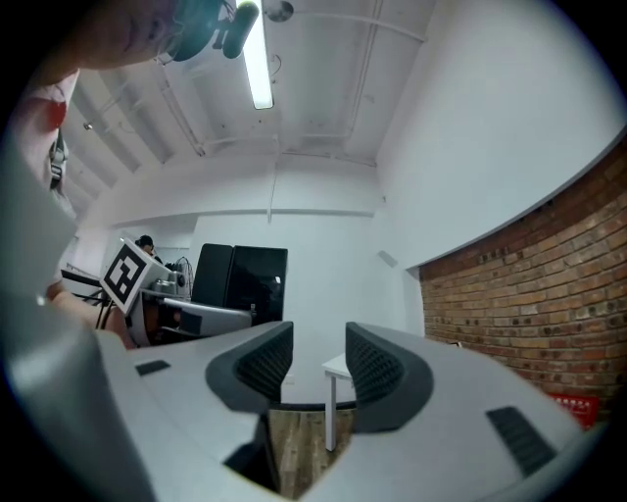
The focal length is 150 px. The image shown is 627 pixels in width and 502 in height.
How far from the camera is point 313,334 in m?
1.28

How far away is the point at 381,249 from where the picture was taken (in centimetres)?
148.7

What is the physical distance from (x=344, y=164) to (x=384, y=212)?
0.98 meters

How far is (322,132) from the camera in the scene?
1878mm

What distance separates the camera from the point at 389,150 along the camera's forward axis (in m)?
1.58

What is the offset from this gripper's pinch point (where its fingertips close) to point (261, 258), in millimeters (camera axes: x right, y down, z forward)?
(-66, -40, 78)

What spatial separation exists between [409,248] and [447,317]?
0.71 metres

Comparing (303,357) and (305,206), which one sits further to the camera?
(305,206)

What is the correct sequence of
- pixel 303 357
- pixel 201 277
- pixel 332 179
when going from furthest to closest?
pixel 332 179 → pixel 303 357 → pixel 201 277

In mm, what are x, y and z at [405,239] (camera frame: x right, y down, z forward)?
(901, -87, 1386)

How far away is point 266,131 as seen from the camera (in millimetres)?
1870

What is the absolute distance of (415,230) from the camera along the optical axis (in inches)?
47.66

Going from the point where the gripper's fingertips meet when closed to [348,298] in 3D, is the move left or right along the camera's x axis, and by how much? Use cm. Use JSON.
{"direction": "right", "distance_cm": 31.9}

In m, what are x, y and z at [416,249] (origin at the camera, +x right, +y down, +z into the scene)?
(0.910, 0.012, 1.203)

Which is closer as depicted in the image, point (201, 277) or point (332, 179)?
point (201, 277)

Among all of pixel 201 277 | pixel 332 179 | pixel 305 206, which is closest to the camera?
pixel 201 277

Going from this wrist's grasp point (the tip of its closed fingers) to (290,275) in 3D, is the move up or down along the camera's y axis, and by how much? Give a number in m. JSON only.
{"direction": "down", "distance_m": 0.222}

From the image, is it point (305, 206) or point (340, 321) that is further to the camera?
point (305, 206)

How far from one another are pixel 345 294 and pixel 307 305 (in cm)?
39.6

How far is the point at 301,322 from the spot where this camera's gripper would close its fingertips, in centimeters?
139.0

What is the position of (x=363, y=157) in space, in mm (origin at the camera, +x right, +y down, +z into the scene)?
(729, -1418, 2042)

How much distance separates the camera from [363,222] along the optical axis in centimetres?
174.2

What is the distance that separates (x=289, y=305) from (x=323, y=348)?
53.0 centimetres

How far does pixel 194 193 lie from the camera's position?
1742 millimetres

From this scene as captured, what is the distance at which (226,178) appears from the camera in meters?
1.84

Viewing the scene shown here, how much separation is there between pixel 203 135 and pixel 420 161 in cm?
301.5

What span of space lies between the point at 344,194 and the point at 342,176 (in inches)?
12.54
